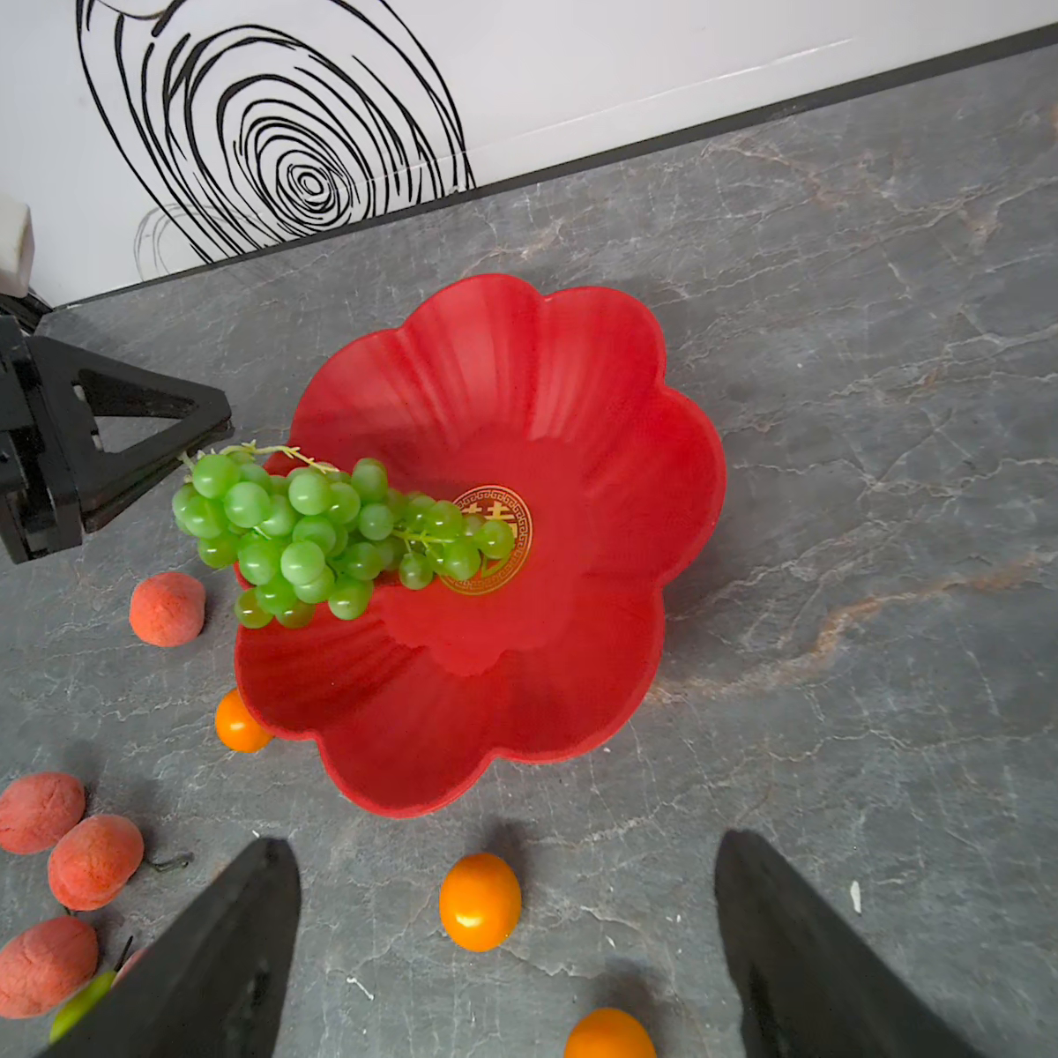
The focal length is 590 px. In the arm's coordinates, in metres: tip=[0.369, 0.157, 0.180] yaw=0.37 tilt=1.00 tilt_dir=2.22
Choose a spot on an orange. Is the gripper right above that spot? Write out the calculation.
Orange: at (480, 902)
Where the gripper would land: (673, 855)
Gap right in the picture ≈ -0.071 m
Gap up in the picture ≈ -0.014 m
Picture right, in the arm's axes = (cos(yaw), sin(yaw)) = (cos(0.37), sin(0.37)) = (0.932, 0.362)
Picture up, in the arm's axes = (-sin(yaw), cos(yaw)) = (-0.362, 0.932)
Move = gap right × picture right + gap up × picture up = -0.071 × (0.932, 0.362) + (-0.014) × (-0.362, 0.932) = (-0.061, -0.039) m
Target = tip + move = (0.369, 0.157) + (-0.061, -0.039) = (0.308, 0.118) m
Length of the move = √((-0.061)² + (-0.039)²) = 0.072 m
Lined up (within 0.02 m)? 0.072 ≥ 0.02, so no
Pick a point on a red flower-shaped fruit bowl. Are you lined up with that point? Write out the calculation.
Red flower-shaped fruit bowl: at (501, 384)
Where the gripper would land: (673, 855)
Gap right in the picture ≈ -0.061 m
Gap up in the picture ≈ 0.224 m
Picture right, in the arm's axes = (cos(yaw), sin(yaw)) = (cos(0.37), sin(0.37)) = (0.932, 0.362)
Picture up, in the arm's axes = (-sin(yaw), cos(yaw)) = (-0.362, 0.932)
Move = gap right × picture right + gap up × picture up = -0.061 × (0.932, 0.362) + 0.224 × (-0.362, 0.932) = (-0.138, 0.187) m
Target = tip + move = (0.369, 0.157) + (-0.138, 0.187) = (0.231, 0.344) m
Length of the move = √((-0.138)² + 0.187²) = 0.232 m
Lined up (within 0.02 m)? 0.232 ≥ 0.02, so no
